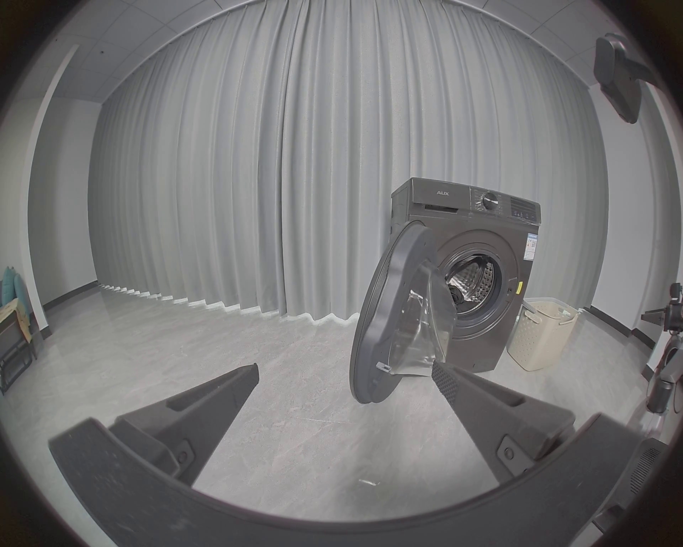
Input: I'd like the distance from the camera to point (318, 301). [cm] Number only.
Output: 125.2
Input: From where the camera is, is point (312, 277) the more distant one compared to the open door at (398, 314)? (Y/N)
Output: Y.
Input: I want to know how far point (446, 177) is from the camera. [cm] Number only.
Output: 94.3
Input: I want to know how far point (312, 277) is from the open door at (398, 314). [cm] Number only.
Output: 93.9
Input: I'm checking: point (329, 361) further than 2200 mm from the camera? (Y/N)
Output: N.
